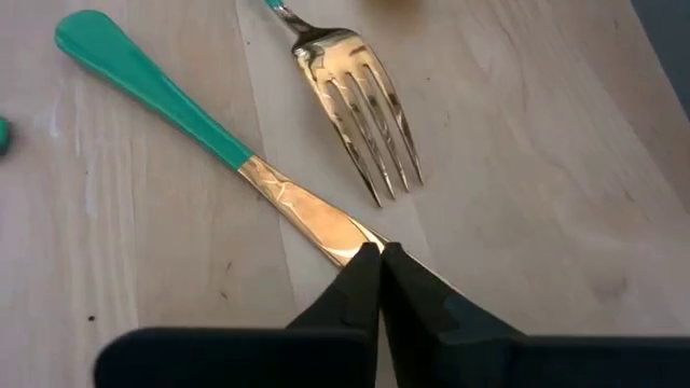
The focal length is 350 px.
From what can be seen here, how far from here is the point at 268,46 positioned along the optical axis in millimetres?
150

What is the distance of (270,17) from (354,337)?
16.0cm

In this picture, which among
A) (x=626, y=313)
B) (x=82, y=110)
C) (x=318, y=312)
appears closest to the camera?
(x=318, y=312)

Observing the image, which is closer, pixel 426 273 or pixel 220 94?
pixel 426 273

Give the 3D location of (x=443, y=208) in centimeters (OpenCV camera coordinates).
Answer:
(3.4, 0.4, 12.1)

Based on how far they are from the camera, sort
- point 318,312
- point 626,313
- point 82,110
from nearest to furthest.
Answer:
point 318,312
point 626,313
point 82,110

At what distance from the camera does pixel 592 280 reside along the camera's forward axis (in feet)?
0.37

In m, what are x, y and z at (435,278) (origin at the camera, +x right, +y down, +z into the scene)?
(0.020, 0.019, 0.079)

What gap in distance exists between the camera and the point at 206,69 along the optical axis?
145 millimetres

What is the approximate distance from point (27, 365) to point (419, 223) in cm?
12.8

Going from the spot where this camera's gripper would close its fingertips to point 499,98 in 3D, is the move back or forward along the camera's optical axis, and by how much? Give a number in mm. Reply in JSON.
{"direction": "forward", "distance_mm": 31}

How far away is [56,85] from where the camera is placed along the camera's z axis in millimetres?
141

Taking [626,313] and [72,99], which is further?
[72,99]

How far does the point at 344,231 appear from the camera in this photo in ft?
0.38

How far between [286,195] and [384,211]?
0.113ft

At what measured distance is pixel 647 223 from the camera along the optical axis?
119 millimetres

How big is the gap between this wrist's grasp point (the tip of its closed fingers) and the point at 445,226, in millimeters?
26

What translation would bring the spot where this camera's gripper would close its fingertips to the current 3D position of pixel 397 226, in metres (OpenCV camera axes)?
(0.007, -0.008, 0.010)

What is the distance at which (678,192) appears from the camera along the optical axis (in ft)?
0.41

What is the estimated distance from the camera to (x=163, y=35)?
152 mm

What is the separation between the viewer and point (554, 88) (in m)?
0.14

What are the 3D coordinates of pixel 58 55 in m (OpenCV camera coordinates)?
(-0.124, -0.060, 0.147)

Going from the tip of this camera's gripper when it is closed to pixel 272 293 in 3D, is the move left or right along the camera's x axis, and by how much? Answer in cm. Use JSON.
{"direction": "left", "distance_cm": 3.4}

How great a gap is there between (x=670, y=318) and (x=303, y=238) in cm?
11.8

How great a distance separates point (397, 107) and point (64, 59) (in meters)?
0.14

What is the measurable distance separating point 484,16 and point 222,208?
0.14 metres
